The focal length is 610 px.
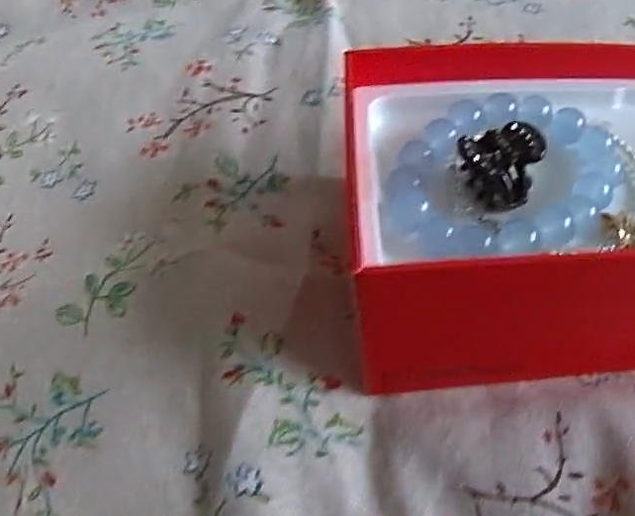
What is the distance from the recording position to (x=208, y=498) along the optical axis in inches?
7.57

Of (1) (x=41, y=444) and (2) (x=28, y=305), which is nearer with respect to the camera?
(1) (x=41, y=444)

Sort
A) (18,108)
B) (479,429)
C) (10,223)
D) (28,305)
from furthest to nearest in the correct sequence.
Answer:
(18,108) → (10,223) → (28,305) → (479,429)

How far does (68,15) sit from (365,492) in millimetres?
316

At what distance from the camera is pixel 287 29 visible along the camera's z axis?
0.326 metres

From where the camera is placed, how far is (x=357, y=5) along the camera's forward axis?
33.7cm

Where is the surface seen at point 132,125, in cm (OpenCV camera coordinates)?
(-7.9, -5.7, 29.7)

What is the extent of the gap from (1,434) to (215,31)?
206mm

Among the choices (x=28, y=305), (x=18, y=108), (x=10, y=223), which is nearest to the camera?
(x=28, y=305)

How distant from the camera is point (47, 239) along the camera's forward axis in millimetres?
265

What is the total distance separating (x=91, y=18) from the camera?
1.219 ft

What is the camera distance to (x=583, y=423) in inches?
7.70

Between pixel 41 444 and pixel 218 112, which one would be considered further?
pixel 218 112

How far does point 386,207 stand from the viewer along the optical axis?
20.5 cm

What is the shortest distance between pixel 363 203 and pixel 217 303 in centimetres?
6.0

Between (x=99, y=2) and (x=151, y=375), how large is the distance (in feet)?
0.816

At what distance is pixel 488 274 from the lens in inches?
6.78

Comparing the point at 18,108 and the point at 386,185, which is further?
the point at 18,108

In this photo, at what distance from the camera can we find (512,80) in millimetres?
236

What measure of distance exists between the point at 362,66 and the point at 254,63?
9.0 cm

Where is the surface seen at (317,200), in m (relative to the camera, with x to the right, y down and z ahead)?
(0.000, -0.021, 0.265)

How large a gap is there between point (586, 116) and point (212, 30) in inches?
7.31

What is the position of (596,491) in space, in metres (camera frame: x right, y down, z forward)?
(0.077, 0.064, 0.182)
